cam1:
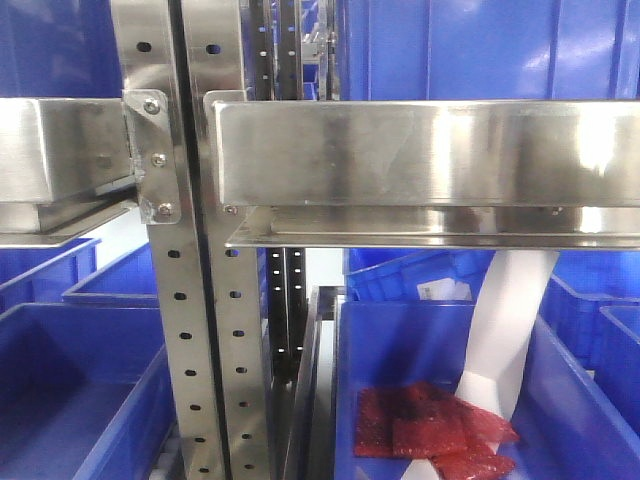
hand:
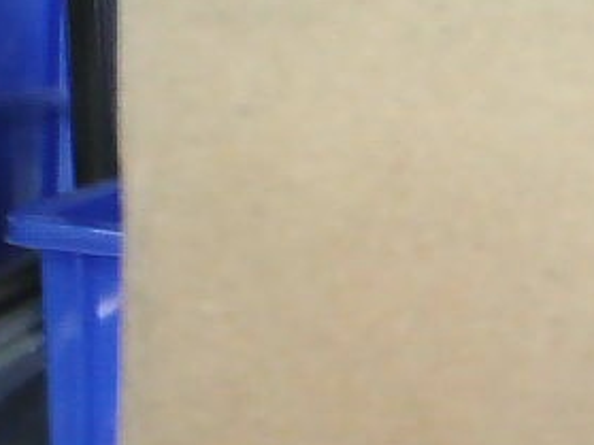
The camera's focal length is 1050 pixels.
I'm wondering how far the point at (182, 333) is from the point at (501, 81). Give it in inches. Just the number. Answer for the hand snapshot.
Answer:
1.3
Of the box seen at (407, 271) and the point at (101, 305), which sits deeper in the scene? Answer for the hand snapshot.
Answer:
point at (101, 305)
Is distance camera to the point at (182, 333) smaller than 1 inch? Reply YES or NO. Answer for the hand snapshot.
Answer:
NO
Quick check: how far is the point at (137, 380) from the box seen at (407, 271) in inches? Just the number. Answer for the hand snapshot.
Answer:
1.0
